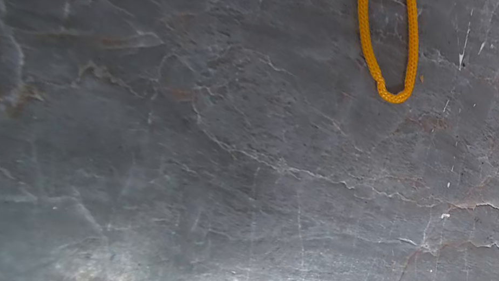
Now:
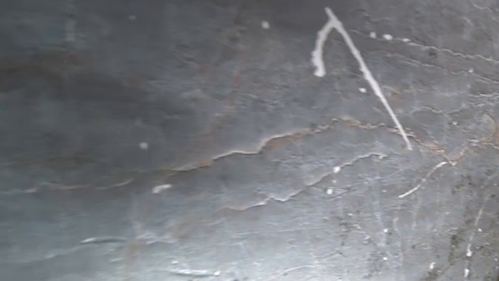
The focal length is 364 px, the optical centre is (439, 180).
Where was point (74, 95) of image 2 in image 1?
[432, 144]
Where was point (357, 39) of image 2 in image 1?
out of view
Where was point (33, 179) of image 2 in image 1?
[394, 189]
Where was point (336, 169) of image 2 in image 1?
out of view
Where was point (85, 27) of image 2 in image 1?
[453, 106]
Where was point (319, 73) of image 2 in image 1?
out of view
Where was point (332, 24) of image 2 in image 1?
out of view
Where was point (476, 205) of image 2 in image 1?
out of view
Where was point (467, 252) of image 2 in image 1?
out of view
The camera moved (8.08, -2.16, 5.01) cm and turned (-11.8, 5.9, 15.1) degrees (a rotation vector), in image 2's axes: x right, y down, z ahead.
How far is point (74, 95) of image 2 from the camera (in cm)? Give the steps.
Match in image 1: (432, 144)
Lens distortion: small, but non-square pixels can throw off triangulation
Depth by eye ~ 10.8 cm
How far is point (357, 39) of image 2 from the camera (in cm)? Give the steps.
Match in image 1: out of view, so can't triangulate
Depth by eye ~ 15.6 cm
